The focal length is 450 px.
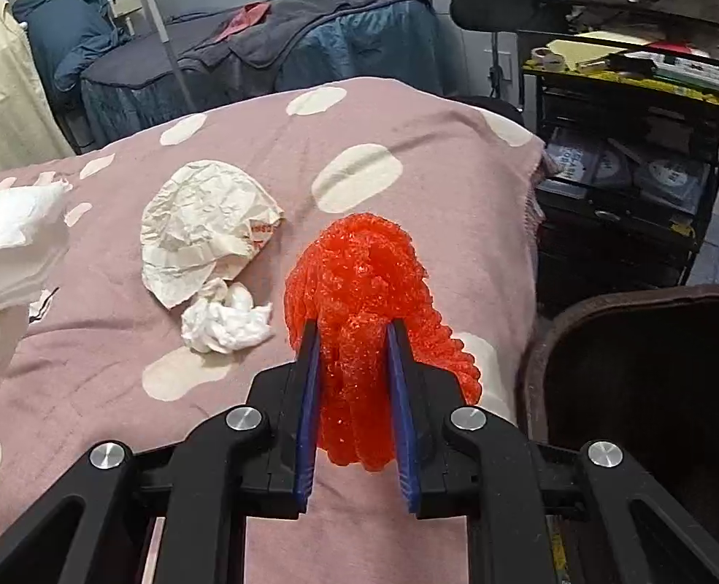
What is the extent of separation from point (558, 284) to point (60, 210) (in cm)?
98.5

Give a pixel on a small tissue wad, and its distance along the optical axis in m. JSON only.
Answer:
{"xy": [228, 322], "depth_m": 0.283}

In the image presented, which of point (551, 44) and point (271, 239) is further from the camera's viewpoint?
point (551, 44)

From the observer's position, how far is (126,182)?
1.572 ft

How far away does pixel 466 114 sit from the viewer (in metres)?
0.383

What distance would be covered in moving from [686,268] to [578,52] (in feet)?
1.546

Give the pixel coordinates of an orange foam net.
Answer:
(366, 307)

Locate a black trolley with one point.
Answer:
[640, 95]

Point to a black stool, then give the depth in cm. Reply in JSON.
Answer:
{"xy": [490, 4], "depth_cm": 87.0}

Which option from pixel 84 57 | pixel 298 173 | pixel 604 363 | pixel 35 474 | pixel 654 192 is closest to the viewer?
pixel 35 474

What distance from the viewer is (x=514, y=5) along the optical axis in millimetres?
825

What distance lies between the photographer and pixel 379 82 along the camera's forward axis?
1.522 ft

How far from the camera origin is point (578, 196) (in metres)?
0.648

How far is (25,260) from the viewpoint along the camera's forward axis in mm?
138

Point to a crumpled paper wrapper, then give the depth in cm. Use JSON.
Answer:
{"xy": [202, 234], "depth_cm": 31.8}

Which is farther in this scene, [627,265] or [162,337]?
[627,265]

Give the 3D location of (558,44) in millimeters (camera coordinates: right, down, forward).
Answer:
(281, -332, 510)

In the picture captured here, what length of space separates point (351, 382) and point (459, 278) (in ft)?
0.518

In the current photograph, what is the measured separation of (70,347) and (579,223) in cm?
74.5

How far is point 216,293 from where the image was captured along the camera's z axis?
0.313 metres

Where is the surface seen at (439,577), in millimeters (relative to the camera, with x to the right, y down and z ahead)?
(29, 107, 140)

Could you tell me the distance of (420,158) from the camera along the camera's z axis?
1.087ft

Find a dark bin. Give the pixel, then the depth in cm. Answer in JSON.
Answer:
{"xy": [691, 453], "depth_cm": 32.8}
